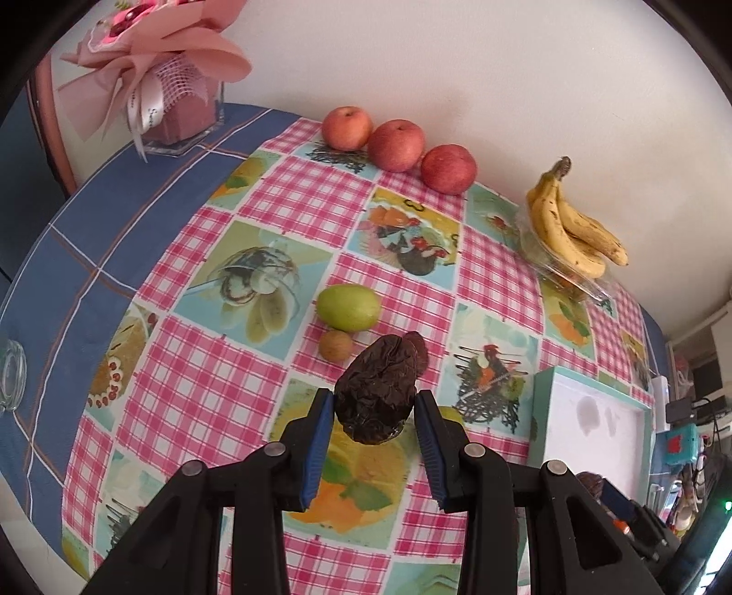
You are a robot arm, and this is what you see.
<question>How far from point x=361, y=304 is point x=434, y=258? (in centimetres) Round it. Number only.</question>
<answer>13</answer>
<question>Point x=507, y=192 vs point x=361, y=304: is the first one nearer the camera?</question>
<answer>no</answer>
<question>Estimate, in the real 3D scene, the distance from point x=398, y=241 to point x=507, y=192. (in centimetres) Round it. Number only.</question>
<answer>27</answer>
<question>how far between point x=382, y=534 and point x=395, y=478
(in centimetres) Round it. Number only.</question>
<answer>5</answer>
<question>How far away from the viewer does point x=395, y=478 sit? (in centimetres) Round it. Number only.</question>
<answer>20</answer>
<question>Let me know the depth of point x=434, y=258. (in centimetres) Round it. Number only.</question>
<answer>30</answer>
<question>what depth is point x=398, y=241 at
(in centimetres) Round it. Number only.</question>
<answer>29</answer>
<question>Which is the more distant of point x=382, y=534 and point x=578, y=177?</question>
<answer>point x=578, y=177</answer>
